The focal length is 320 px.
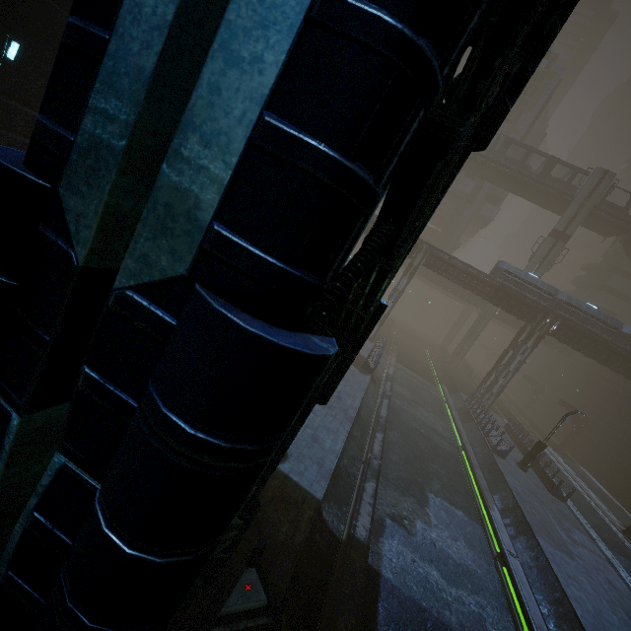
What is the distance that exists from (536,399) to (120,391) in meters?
60.6

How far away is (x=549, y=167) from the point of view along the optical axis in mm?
39938

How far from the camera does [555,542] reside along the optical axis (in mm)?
15461

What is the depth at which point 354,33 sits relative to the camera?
0.60m

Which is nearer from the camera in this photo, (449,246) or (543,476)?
(543,476)

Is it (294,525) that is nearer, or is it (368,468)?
(294,525)

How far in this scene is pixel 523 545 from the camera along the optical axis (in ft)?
48.8

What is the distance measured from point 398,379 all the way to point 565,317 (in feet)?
54.0

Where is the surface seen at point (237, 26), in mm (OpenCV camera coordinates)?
(-159, -588, 641)

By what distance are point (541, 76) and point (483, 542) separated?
65060mm

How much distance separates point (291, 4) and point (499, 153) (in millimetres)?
51614

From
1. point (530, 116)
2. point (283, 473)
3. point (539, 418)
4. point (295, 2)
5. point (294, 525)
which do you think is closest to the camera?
point (295, 2)

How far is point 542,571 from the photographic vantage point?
528 inches

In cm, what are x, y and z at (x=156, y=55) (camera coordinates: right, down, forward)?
(-35, -57, 69)

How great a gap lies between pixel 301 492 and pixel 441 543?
731 cm

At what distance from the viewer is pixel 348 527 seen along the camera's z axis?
10727 millimetres

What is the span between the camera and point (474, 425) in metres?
27.7

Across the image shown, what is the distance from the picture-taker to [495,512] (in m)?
15.9

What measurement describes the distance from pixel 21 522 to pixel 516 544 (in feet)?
66.5

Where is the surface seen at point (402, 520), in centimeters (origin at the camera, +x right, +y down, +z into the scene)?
(356, 834, 1287)

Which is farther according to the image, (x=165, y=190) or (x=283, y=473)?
(x=283, y=473)

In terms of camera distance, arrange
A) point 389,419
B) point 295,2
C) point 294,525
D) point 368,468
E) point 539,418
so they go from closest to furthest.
point 295,2 < point 294,525 < point 368,468 < point 389,419 < point 539,418

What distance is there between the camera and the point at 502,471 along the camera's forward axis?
66.9ft
